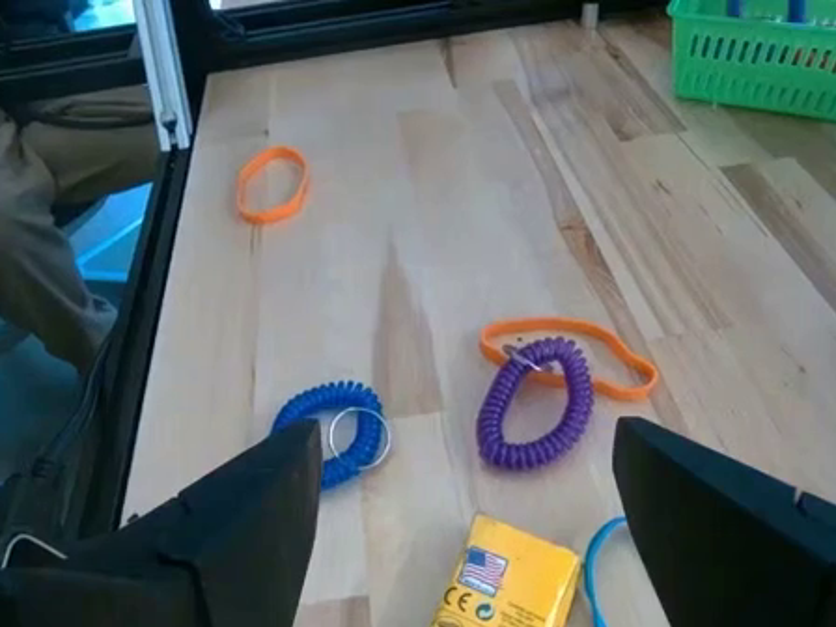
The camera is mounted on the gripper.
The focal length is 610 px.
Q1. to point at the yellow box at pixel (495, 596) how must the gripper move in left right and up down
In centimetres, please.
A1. Right: 1.2 centimeters, down: 8.9 centimeters.

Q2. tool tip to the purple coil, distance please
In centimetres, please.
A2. 14.6 centimeters.

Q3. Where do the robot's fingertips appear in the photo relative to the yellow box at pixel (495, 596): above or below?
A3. Above.

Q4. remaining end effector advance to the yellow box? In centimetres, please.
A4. 5.5 centimeters.

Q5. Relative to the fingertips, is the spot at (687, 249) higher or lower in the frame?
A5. Higher.

